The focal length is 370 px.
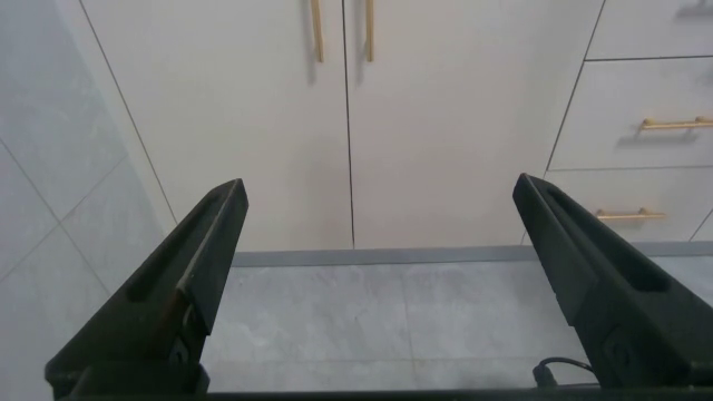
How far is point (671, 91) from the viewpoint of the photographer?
66.5 cm

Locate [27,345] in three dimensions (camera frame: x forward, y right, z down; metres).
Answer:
(0.515, -0.468, 0.200)

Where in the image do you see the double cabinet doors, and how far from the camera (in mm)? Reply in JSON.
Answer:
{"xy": [345, 113], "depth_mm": 691}

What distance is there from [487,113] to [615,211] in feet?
1.444

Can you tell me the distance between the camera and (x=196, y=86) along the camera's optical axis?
0.659 m

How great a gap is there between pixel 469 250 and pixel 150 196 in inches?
31.83

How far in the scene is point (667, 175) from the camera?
2.583 ft

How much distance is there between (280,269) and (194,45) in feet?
2.044

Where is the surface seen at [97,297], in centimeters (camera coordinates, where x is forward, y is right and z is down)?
(65.1, -46.5, 16.6)

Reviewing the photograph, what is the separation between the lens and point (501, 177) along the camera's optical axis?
78.5 centimetres

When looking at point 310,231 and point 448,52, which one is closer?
point 448,52

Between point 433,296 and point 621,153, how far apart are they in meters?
0.528

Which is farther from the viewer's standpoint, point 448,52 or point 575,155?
point 575,155

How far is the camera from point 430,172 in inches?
30.53

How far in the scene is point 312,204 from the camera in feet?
2.736

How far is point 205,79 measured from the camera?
0.651 meters

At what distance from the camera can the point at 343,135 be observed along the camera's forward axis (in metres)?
0.721
